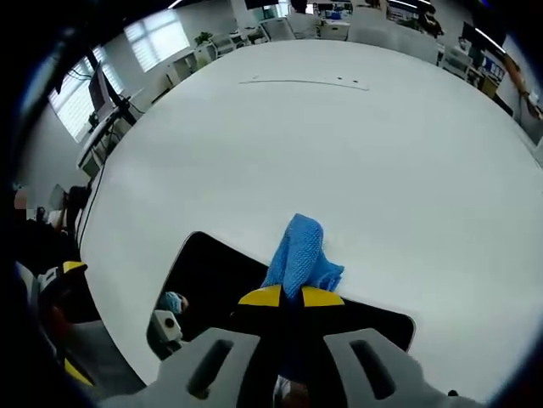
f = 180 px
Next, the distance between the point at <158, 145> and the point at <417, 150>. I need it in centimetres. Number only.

45.5

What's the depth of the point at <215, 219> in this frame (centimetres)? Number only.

17.8

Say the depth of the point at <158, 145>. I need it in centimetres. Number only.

29.4

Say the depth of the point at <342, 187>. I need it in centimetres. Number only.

17.0

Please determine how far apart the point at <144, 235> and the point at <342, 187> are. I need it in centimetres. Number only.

25.2

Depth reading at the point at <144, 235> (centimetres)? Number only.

18.8

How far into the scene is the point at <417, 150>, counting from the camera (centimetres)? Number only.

17.7

